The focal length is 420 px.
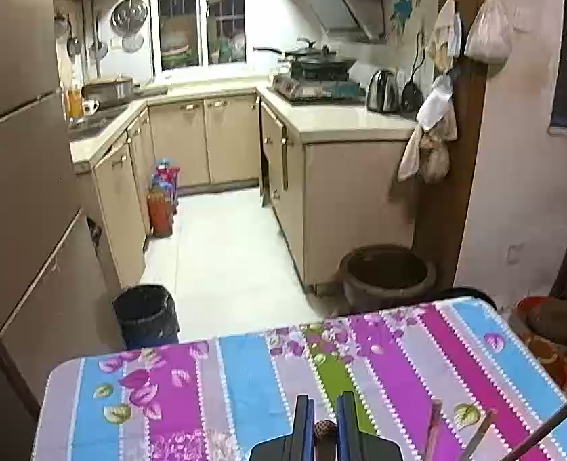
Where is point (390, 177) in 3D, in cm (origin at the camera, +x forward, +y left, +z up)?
(171.8, -44.5, 22.9)

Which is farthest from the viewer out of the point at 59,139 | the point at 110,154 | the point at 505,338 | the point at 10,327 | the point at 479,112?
the point at 110,154

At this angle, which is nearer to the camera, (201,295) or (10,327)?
(10,327)

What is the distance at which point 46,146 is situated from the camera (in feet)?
2.960

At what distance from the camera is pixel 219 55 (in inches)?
130.06

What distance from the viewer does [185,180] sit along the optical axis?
312.4cm

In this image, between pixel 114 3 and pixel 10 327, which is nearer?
pixel 10 327

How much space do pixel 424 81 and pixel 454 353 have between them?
4.606 ft

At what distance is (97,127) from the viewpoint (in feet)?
6.696

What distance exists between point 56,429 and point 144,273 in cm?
180.0

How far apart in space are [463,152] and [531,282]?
833mm

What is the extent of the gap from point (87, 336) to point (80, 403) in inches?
22.91

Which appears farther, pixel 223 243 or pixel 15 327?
pixel 223 243

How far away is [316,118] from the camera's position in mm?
1768

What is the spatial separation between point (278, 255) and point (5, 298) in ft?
5.717

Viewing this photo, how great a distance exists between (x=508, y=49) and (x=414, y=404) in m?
1.247

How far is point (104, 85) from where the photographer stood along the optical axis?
2.535m

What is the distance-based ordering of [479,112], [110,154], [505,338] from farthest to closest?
[110,154] > [479,112] > [505,338]

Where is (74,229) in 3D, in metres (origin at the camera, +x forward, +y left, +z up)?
(1.054, 0.578, 0.021)

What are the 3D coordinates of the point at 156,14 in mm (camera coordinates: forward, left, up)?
(2982, 1056, 1788)

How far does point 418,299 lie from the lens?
4.966 ft

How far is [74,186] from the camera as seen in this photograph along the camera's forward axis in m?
1.085

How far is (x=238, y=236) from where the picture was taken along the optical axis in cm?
256.9
